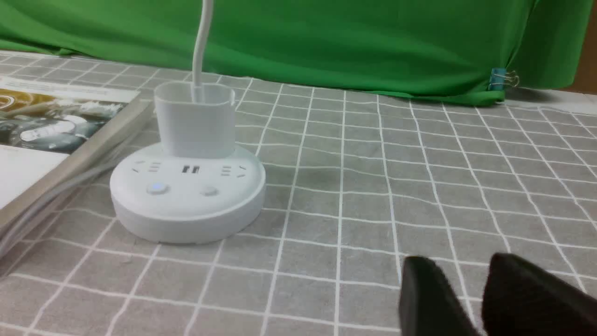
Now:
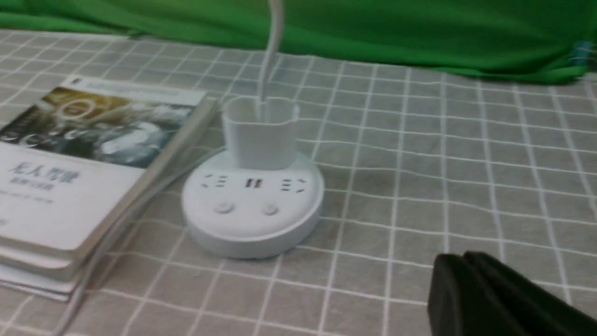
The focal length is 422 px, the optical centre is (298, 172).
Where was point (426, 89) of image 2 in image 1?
[364, 107]
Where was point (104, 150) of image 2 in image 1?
[23, 137]
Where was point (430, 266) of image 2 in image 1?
[380, 251]
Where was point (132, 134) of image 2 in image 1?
[55, 125]
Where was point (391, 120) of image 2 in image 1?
[331, 130]
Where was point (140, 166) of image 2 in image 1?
[63, 152]
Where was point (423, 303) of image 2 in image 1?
[376, 285]
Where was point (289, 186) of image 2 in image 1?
[229, 172]
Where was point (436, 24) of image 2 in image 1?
[370, 50]
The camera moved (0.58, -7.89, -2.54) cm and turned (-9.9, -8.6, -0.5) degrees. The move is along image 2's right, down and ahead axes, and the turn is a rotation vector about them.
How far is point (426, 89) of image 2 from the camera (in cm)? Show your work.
Match in image 1: (364, 107)
Lens distortion: small
With the camera's turn undone = (364, 107) rotated by (9.9, 8.6, 0.5) degrees = (437, 26)
Parallax in y = 26 - 89 = -63 px
Pixels from centre = 26 - 172 = -146 px
Depth = (focal length · move down - pixels from centre · move ahead) / parallax = (422 · (-7.89) - (-146) · (-2.54)) / (-63) = (-3329.58 - 370.84) / (-63) = -3700.42 / (-63) = 58.7 cm
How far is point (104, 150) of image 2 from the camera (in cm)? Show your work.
Match in image 1: (23, 137)
Lens distortion: small
With the camera's turn undone = (23, 137) rotated by (9.9, 8.6, 0.5) degrees = (100, 66)
Parallax in y = 66 - 150 = -84 px
Pixels from centre = 66 - 172 = -106 px
Depth = (focal length · move down - pixels from centre · move ahead) / parallax = (422 · (-7.89) - (-106) · (-2.54)) / (-84) = (-3329.58 - 269.24) / (-84) = -3598.82 / (-84) = 42.8 cm
